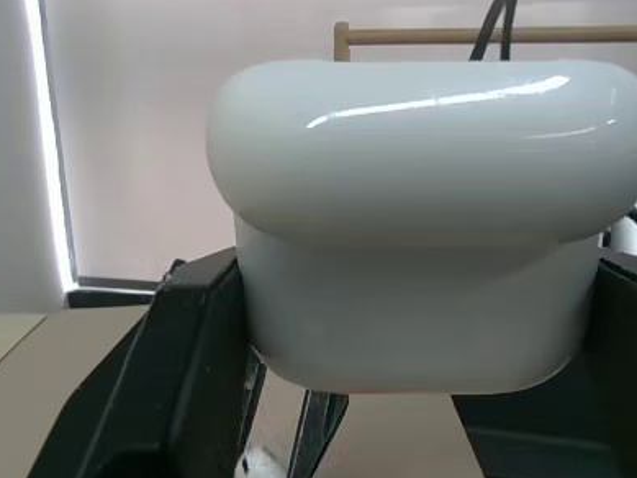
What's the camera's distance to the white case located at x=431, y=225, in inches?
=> 3in
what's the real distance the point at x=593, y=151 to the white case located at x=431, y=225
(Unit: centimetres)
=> 2cm
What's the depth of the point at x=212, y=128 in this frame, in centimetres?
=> 8cm
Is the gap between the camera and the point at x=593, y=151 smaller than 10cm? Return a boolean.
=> true
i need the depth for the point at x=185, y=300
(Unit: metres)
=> 0.08m
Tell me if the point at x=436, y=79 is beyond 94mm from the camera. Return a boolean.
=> false
